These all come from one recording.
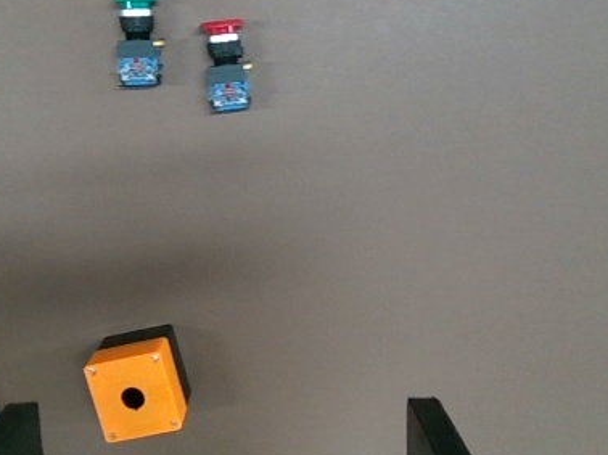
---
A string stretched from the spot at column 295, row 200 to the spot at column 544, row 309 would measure 0.263 m.
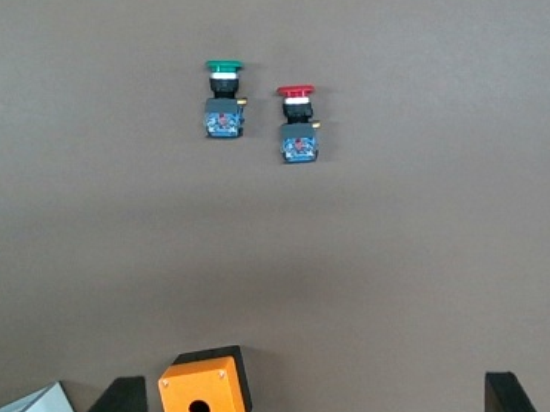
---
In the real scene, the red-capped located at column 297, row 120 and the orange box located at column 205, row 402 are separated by 0.306 m, point to point.
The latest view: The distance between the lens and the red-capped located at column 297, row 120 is 0.591 m.
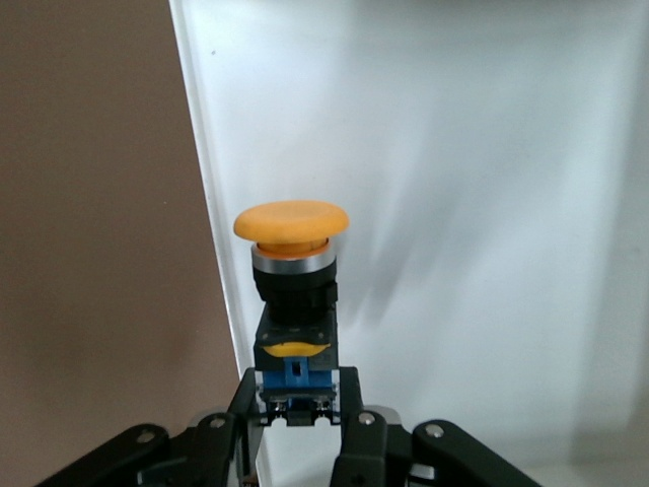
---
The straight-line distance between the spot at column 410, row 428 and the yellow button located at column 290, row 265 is 0.187 m.
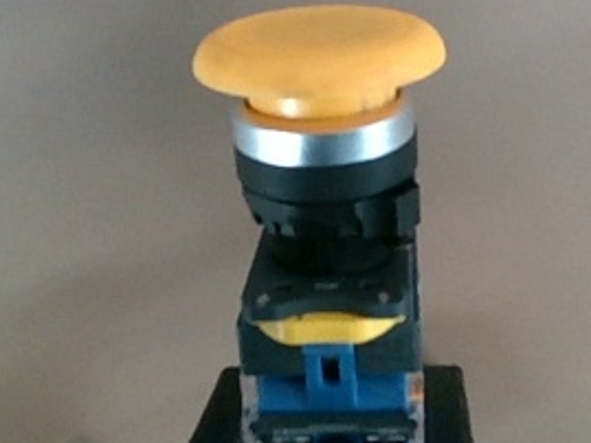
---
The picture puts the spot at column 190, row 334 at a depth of 0.469 m.
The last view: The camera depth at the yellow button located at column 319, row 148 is 0.134 m.
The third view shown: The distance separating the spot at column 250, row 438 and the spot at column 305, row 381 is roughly 0.027 m.
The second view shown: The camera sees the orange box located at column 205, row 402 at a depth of 0.616 m.
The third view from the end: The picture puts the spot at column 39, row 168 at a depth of 0.666 m.
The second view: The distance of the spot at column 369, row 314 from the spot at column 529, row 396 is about 0.202 m.
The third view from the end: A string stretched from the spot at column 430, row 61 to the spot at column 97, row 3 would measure 0.359 m.
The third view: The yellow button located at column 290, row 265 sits 0.140 m from the camera.
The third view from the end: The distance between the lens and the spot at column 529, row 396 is 0.616 m.
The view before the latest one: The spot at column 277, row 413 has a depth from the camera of 0.150 m.
